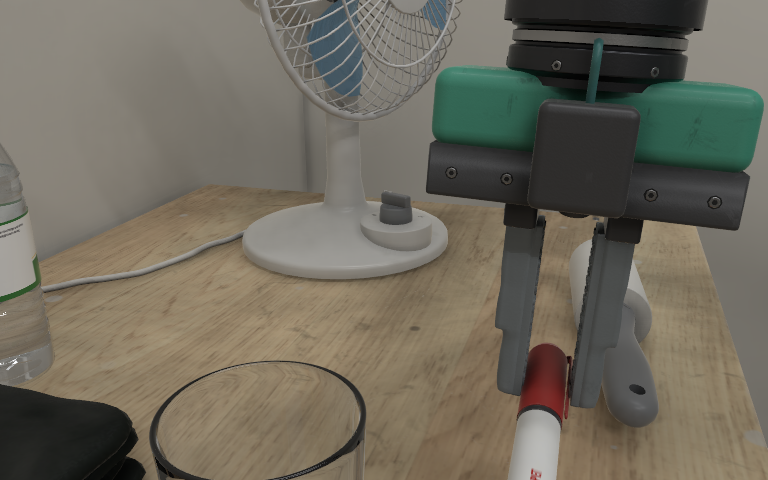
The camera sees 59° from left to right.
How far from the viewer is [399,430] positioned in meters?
0.396

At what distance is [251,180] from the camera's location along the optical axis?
1.079 meters

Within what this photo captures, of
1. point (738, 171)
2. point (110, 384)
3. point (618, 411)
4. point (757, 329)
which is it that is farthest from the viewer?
point (757, 329)

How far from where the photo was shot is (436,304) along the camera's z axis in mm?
558

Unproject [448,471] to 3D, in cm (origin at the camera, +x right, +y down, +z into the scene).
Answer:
(3.4, 12.4, 36.2)

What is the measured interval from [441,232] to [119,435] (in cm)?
41.1

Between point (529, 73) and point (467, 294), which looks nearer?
point (529, 73)

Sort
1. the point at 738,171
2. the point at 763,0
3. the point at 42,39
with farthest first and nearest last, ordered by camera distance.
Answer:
the point at 763,0
the point at 42,39
the point at 738,171

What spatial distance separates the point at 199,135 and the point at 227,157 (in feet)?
0.263

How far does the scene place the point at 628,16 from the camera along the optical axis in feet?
0.705

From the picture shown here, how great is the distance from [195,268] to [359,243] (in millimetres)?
157

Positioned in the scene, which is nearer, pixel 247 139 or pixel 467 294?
pixel 467 294

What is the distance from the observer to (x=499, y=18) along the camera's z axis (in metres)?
1.078

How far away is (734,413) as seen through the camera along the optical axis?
409mm

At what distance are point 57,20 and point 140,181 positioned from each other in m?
0.210

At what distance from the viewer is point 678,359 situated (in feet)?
1.541

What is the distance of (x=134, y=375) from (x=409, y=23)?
2.734 ft

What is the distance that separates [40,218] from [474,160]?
1.872ft

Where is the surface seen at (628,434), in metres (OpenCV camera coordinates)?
(0.141, 0.112, 0.390)

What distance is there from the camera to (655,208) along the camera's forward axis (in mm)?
238

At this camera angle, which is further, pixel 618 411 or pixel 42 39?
pixel 42 39

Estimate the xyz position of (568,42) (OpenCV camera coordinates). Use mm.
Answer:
(62, -66, 226)

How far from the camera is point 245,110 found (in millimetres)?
1040
